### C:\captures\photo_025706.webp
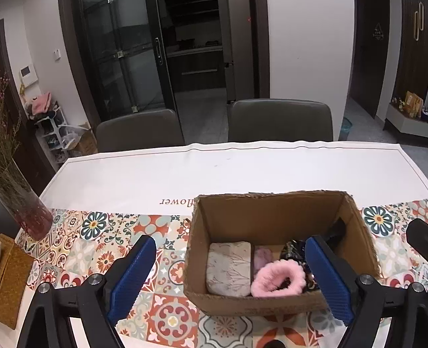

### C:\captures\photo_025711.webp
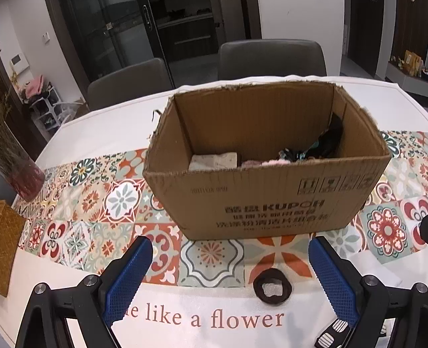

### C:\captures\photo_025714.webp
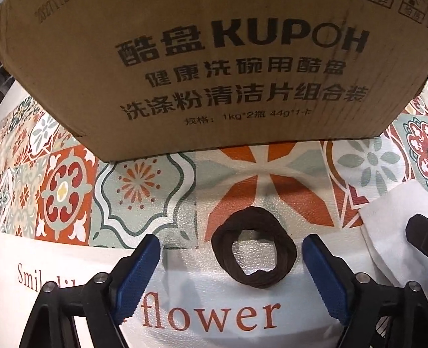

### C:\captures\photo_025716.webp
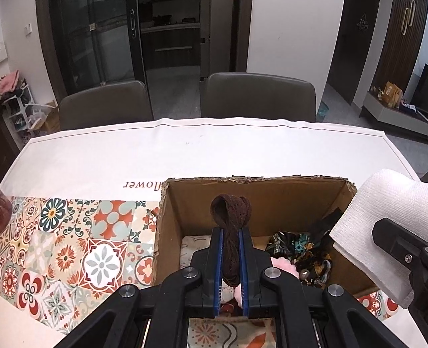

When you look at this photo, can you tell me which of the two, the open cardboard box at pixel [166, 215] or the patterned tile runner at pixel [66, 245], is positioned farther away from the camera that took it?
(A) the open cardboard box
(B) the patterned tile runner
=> (B)
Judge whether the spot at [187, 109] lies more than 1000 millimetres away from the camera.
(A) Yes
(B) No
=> (A)
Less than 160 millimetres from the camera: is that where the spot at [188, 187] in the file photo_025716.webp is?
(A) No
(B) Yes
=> (A)
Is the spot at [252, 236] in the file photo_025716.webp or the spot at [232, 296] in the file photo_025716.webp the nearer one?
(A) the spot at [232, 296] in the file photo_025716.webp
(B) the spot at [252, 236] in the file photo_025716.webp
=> (A)
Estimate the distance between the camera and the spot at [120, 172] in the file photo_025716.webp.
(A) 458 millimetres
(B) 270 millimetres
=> (A)
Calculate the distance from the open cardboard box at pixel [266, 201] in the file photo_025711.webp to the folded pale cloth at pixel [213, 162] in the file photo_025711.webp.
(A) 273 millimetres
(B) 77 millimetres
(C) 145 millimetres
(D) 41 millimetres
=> (C)
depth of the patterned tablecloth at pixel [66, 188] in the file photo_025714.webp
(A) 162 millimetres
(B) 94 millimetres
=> (A)
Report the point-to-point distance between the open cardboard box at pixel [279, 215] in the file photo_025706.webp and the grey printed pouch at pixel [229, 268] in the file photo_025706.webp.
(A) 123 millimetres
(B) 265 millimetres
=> (A)
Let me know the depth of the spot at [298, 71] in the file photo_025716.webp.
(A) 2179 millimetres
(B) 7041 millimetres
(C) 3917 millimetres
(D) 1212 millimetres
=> (D)
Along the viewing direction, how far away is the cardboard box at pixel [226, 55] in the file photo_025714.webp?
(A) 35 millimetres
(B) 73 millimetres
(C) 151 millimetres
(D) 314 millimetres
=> (B)
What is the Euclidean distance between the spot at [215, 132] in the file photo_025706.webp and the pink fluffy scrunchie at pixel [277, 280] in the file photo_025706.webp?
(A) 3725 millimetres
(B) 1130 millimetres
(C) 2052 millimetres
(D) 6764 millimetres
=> (C)
